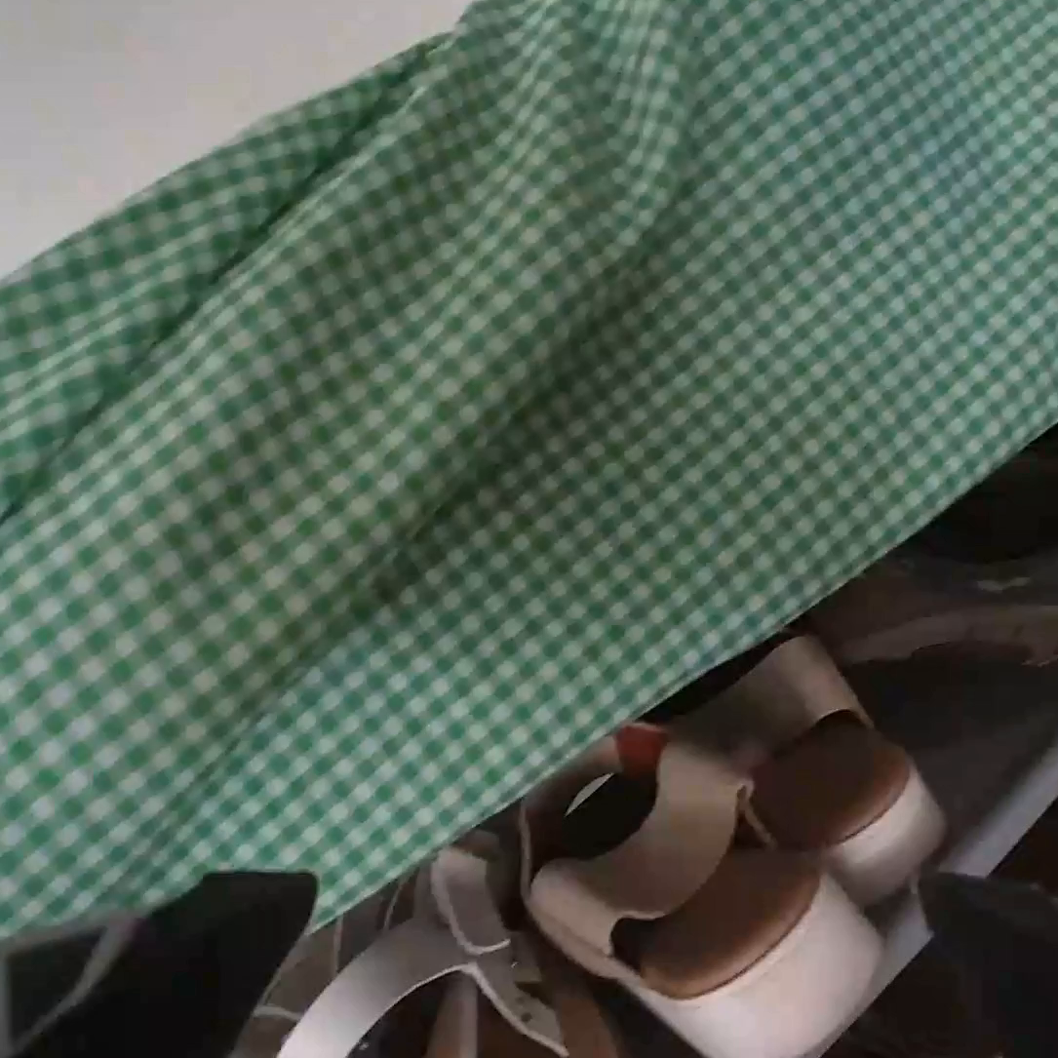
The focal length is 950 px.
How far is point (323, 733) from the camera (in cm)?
18.7
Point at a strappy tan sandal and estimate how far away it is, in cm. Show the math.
Location: (663, 882)
Opposite edges: (629, 992), (756, 817)
Apparent span = sqrt((756 - 629)^2 + (992 - 817)^2) = 216 px
Actual span: about 7.5 cm
Distance from the camera = focal length * actual span / apparent span = 950 * 7.5 / 216 = 33.0 cm
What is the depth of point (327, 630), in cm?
17.9
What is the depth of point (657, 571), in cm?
20.9
